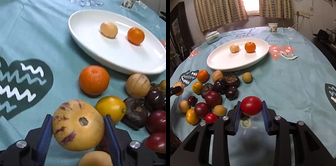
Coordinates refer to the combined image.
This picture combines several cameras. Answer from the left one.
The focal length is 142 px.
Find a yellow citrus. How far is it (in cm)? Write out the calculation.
Location: (111, 108)
Edge pixels: (99, 99), (123, 116)
Apparent span = √((123 − 99)² + (116 − 99)²) = 29 px
Physical span ≈ 3.7 cm
Distance = focal length × physical span / apparent span = 142 × 3.7 / 29 = 18.1 cm
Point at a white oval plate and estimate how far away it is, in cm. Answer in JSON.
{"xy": [147, 64], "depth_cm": 29.6}
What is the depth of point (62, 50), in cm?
27.0
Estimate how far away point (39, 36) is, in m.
0.288
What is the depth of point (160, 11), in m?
1.163
